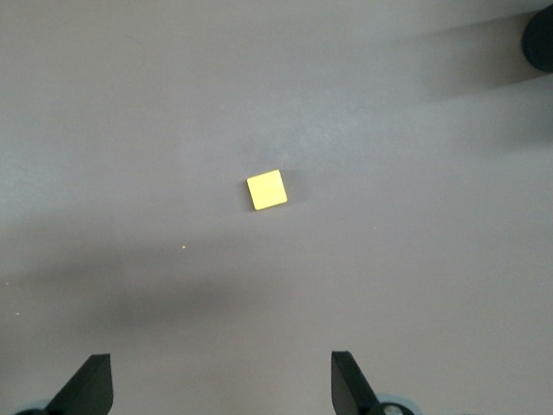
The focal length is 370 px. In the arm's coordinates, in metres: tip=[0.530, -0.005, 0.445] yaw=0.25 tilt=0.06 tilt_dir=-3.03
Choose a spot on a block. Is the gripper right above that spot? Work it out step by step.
Block: pixel (266, 191)
Where the gripper would land: (252, 230)
Gap right in the picture ≈ 0.022 m
Gap up in the picture ≈ 0.063 m
Picture right, in the arm's axes = (cos(yaw), sin(yaw)) = (cos(0.25), sin(0.25)) = (0.969, 0.247)
Picture up, in the arm's axes = (-sin(yaw), cos(yaw)) = (-0.247, 0.969)
Move = gap right · picture right + gap up · picture up = 0.022 · (0.969, 0.247) + 0.063 · (-0.247, 0.969) = (0.006, 0.066) m
Target = tip + move = (0.530, -0.005) + (0.006, 0.066) = (0.536, 0.061) m
Length of the move = √(0.006² + 0.066²) = 0.066 m
Lined up (within 0.02 m)? 0.066 ≥ 0.02, so no
